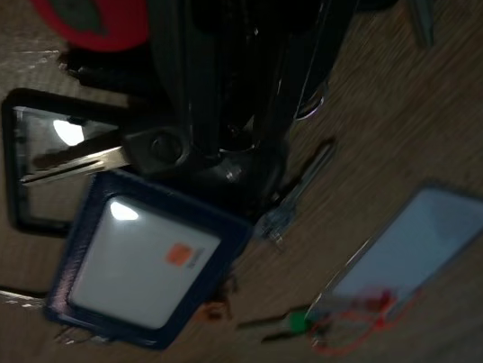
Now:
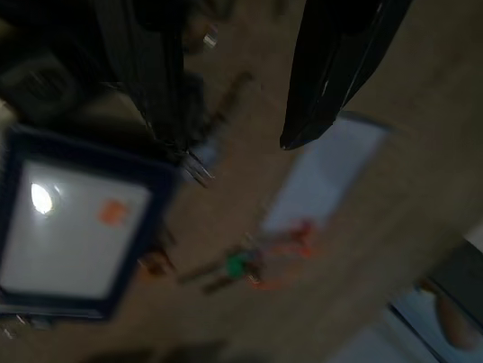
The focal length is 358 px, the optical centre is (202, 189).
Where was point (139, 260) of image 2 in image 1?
[202, 305]
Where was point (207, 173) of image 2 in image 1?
[282, 228]
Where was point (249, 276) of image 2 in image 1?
[313, 336]
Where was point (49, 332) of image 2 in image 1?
[108, 346]
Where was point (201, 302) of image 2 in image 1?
[258, 350]
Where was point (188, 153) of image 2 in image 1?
[264, 208]
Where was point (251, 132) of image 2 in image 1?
[335, 195]
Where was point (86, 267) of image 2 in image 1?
[149, 299]
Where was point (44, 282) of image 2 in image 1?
[109, 305]
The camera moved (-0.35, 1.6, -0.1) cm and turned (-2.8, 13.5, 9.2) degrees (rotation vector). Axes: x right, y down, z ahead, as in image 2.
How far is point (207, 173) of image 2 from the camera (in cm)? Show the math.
Same point in image 1: (282, 228)
Lens distortion: small
Without the rotation = (282, 228) rotated by (2.8, -13.5, -9.2) degrees = (200, 203)
Disparity in y = 203 − 173 = 30 px
Pixels from centre = 203 − 189 = 14 px
Depth = (focal length × move down − pixels from centre × move ahead) / disparity = (358 × 1.6 − 14 × (-0.1)) / 30 = (572.8 − (-1.4)) / 30 = 574.2 / 30 = 19.1 cm
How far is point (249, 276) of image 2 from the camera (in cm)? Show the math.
Same point in image 1: (313, 336)
Lens distortion: small
Without the rotation = (313, 336) rotated by (2.8, -13.5, -9.2) degrees = (243, 298)
Disparity in y = 298 − 276 = 22 px
Pixels from centre = 298 − 189 = 109 px
Depth = (focal length × move down − pixels from centre × move ahead) / disparity = (358 × 1.6 − 109 × (-0.1)) / 22 = (572.8 − (-10.9)) / 22 = 583.7 / 22 = 26.5 cm
